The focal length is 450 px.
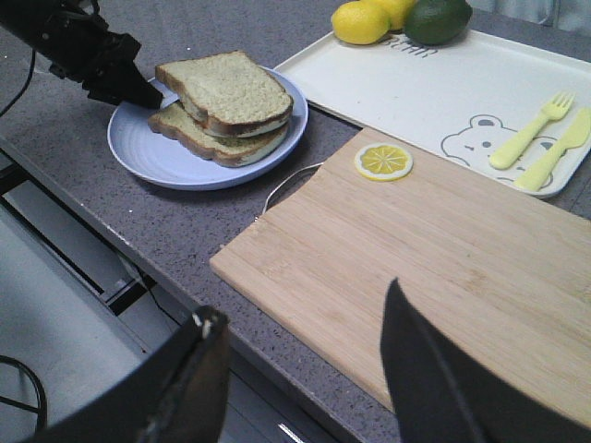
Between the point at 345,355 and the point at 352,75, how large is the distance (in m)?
0.41

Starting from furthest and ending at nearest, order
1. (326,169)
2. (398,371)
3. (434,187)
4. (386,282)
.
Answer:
1. (326,169)
2. (434,187)
3. (386,282)
4. (398,371)

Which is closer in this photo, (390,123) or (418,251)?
(418,251)

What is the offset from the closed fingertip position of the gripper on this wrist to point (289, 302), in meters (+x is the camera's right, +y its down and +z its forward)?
(-0.005, 0.041, 0.245)

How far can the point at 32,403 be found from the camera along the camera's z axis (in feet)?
4.02

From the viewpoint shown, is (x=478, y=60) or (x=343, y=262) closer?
(x=343, y=262)

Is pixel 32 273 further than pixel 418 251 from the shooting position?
Yes

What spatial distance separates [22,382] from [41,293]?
0.30m

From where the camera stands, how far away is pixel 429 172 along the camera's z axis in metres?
0.45

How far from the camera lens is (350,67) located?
0.62 m

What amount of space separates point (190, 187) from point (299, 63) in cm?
28.5

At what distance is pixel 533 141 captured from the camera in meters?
0.49

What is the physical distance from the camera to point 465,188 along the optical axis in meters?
0.43

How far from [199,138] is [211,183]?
0.255ft

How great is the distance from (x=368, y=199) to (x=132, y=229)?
0.762 ft

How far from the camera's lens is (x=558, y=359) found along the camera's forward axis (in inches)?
12.36

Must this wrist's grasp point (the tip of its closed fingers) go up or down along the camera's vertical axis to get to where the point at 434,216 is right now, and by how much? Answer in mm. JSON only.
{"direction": "up", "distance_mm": 27}

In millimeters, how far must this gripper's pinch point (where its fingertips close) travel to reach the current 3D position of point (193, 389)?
38

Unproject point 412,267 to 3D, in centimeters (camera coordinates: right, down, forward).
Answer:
(9.9, 4.7, 37.6)

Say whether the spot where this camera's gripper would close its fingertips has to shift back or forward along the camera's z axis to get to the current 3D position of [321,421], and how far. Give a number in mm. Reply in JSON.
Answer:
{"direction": "forward", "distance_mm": 218}

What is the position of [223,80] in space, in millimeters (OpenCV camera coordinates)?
(-78, -148, 517)

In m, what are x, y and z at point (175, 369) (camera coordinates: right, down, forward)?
(-0.021, 0.028, 0.082)

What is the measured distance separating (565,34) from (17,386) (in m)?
1.49

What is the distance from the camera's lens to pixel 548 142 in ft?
1.60

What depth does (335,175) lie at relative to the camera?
0.46m

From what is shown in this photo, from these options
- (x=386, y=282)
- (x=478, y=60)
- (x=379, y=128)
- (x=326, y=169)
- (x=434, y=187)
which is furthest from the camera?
(x=478, y=60)

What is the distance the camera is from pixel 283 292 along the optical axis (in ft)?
1.21
